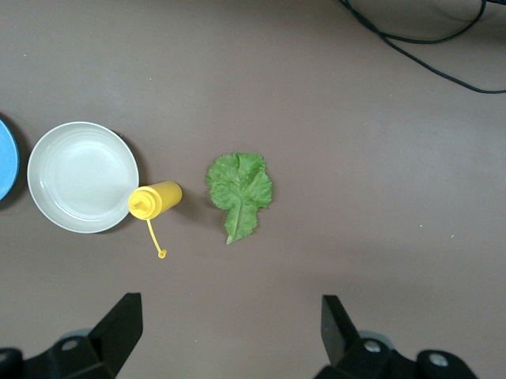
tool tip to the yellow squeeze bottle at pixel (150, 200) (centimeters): 29.4
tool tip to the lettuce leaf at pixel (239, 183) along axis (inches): 15.6
